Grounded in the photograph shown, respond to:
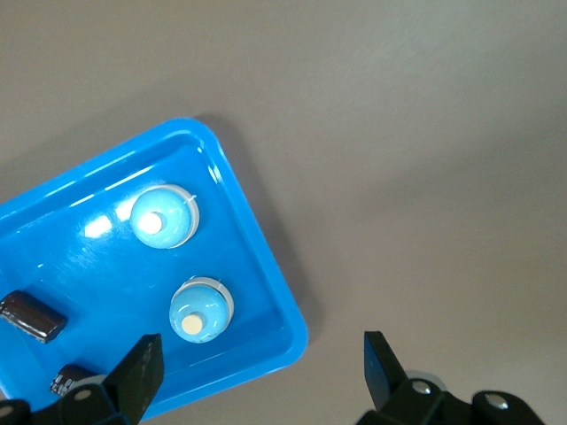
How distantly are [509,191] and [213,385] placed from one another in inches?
14.05

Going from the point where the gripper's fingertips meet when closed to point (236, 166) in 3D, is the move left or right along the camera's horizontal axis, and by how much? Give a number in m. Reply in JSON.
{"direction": "left", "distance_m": 0.039}

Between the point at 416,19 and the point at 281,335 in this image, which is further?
the point at 281,335

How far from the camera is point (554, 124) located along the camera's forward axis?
0.320 meters

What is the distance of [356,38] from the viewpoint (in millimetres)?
316

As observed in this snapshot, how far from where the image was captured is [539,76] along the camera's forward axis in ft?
1.029

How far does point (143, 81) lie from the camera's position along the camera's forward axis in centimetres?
33.4

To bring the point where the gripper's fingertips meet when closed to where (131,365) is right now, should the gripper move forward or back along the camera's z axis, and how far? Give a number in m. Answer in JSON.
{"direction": "back", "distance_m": 0.043}

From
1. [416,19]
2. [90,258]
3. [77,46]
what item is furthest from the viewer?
[90,258]

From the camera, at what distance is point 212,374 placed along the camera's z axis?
0.363m

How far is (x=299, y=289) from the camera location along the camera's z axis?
36.3 cm

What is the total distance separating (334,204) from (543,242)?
0.698ft

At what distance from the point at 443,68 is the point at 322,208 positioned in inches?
6.79

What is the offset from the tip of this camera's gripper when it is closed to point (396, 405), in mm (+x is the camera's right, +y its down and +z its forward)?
(42, -6, -69)

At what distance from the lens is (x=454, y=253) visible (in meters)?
0.347

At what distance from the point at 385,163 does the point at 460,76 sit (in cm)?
10.4

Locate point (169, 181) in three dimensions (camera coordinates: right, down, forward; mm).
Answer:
(-118, -33, 347)

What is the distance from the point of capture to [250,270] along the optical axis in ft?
1.178

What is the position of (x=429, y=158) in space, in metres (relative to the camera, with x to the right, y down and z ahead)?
(0.140, -0.054, 0.332)

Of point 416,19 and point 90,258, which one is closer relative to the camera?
point 416,19

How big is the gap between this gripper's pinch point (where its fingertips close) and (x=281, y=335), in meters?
0.206

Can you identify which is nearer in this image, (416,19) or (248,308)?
(416,19)

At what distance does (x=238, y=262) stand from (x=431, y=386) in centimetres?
27.2

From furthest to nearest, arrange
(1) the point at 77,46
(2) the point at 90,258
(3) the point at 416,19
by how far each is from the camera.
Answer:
(2) the point at 90,258
(1) the point at 77,46
(3) the point at 416,19

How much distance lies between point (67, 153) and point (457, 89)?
1.283 feet

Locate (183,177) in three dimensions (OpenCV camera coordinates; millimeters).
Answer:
(-103, -37, 346)

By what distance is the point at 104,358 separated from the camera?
1.271 ft
